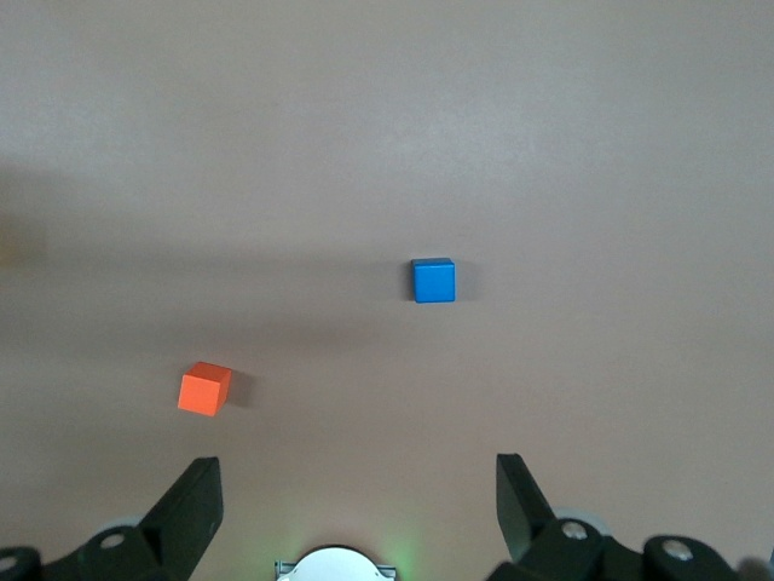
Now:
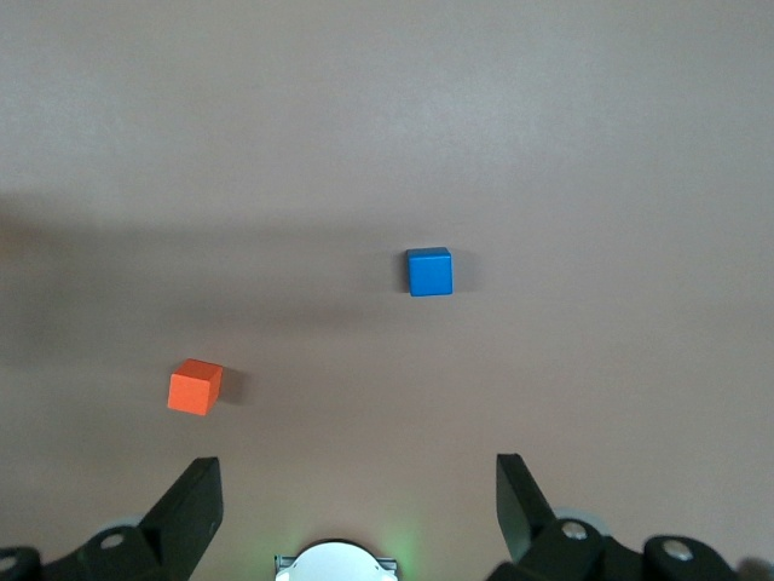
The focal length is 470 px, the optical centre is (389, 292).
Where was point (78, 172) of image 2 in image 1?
[102, 180]
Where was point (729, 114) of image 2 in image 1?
[713, 138]
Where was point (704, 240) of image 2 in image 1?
[692, 255]
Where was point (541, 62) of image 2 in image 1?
[539, 87]
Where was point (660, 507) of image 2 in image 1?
[655, 516]
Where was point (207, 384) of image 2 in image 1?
[217, 385]
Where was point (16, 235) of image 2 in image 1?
[39, 239]
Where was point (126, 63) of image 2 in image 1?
[153, 80]
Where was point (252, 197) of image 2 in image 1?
[266, 207]
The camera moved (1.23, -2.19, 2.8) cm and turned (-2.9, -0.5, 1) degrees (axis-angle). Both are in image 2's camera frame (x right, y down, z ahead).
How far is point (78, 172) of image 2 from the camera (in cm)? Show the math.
In image 1: (102, 180)
Lens distortion: small
Without the rotation = (102, 180) rotated by (2.9, 0.5, -1) degrees = (102, 160)
Disparity in x = 102 - 78 = 24 px
Pixels from centre = 102 - 389 = -287 px
Depth = (focal length * move right - pixels from centre * move ahead) / disparity = (470 * 1.23 - (-287) * 2.8) / 24 = (578.1 - (-803.6)) / 24 = 1381.7 / 24 = 57.6 cm
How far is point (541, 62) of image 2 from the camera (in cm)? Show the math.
In image 1: (539, 87)
Lens distortion: small
Without the rotation = (539, 87) rotated by (2.9, 0.5, -1) degrees = (543, 55)
Disparity in y = 55 - 62 = -7 px, too small to triangulate
Depth ≈ 53.3 cm
